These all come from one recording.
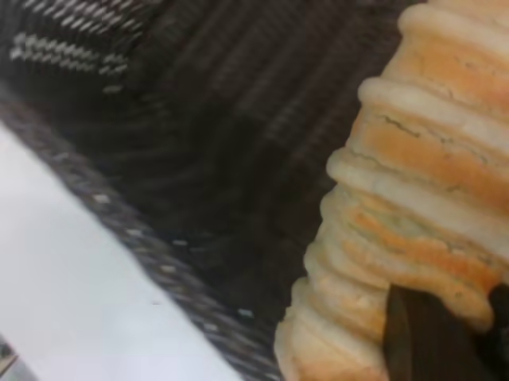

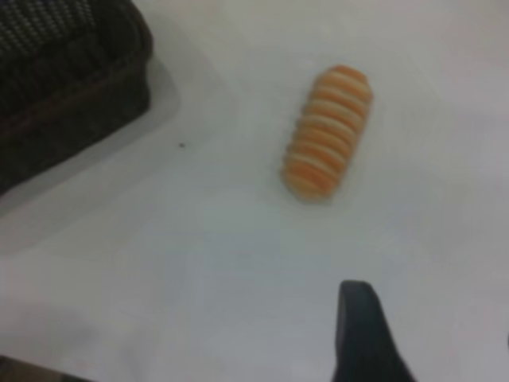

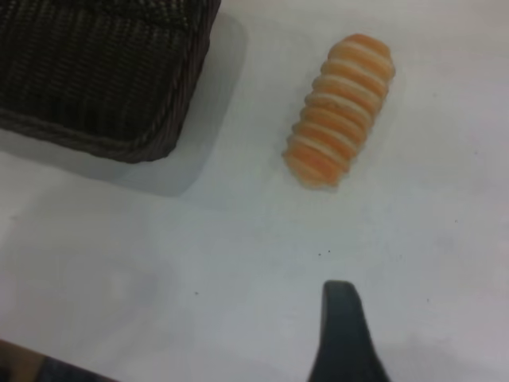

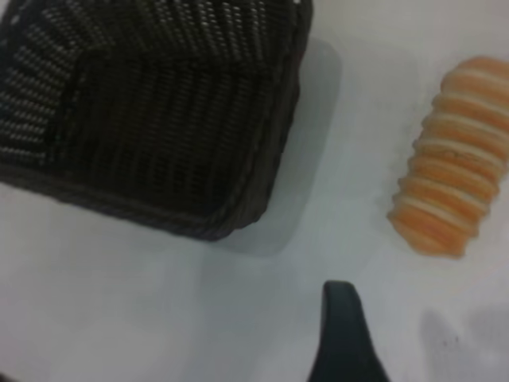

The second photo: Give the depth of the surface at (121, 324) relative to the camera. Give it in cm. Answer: 45.0
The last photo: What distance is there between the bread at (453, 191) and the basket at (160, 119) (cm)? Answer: 27.4
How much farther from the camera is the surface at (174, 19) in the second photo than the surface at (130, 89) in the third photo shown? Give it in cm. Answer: 12.4
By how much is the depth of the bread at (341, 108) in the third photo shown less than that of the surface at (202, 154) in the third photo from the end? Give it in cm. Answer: 10.2
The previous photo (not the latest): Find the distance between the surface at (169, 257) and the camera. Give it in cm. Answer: 43.5
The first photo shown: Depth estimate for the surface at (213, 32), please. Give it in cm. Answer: 29.0
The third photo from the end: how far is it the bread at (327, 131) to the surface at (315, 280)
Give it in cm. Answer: 14.1
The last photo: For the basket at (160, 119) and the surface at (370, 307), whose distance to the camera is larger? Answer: basket at (160, 119)
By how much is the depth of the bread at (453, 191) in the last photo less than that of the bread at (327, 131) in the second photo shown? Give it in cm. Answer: 14.0
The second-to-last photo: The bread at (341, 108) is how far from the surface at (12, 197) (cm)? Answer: 32.2
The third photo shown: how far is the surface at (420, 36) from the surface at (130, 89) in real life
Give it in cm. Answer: 28.8
